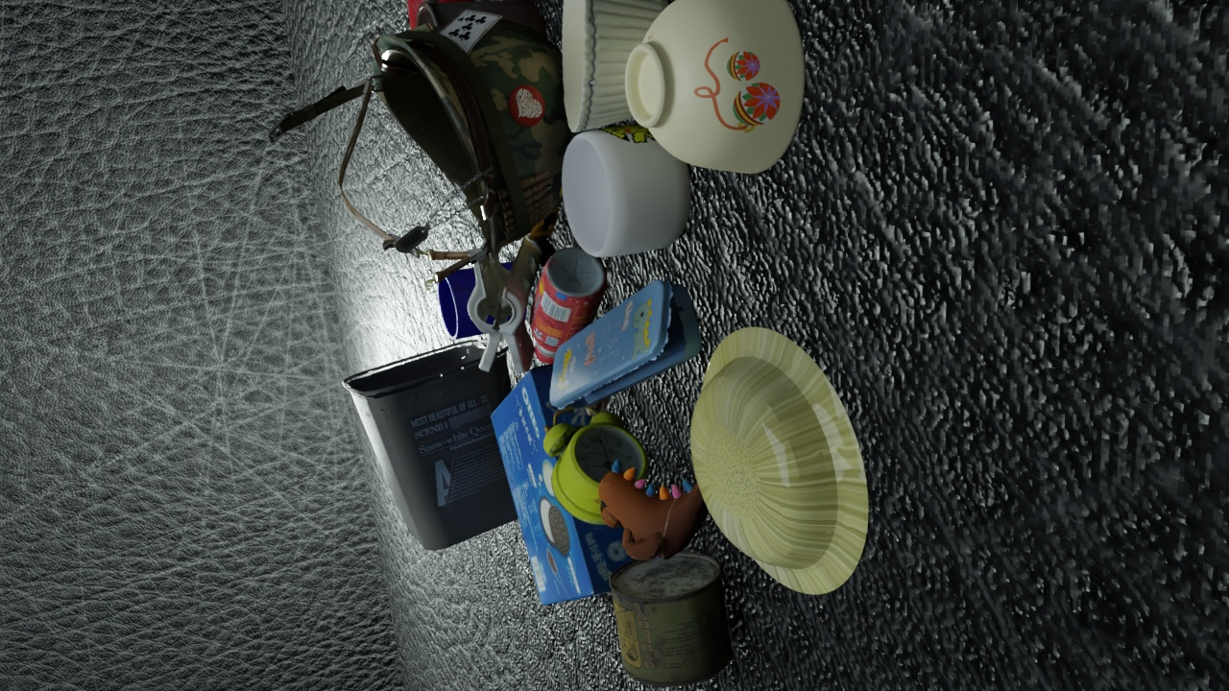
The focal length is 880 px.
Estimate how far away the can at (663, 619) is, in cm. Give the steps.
Edge pixels: (679, 553), (679, 685)
Actual span ~ 10.6 cm
Span in pixels = 685 - 553 = 132 px
Distance from the camera = focal length * actual span / span in pixels = 880 * 10.6 / 132 = 70.7 cm
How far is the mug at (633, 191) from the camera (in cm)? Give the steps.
Edge pixels: (624, 123), (624, 256)
Actual span ~ 10.0 cm
Span in pixels = 256 - 123 = 133 px
Distance from the camera = focal length * actual span / span in pixels = 880 * 10.0 / 133 = 66.2 cm
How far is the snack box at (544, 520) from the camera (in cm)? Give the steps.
Edge pixels: (543, 366), (604, 593)
Actual span ~ 25.8 cm
Span in pixels = sqrt((604 - 543)**2 + (593 - 366)**2) = 235 px
Distance from the camera = focal length * actual span / span in pixels = 880 * 25.8 / 235 = 96.6 cm
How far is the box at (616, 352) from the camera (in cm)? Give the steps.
Edge pixels: (549, 385), (696, 317)
Actual span ~ 13.5 cm
Span in pixels = sqrt((696 - 549)**2 + (385 - 317)**2) = 162 px
Distance from the camera = focal length * actual span / span in pixels = 880 * 13.5 / 162 = 73.3 cm
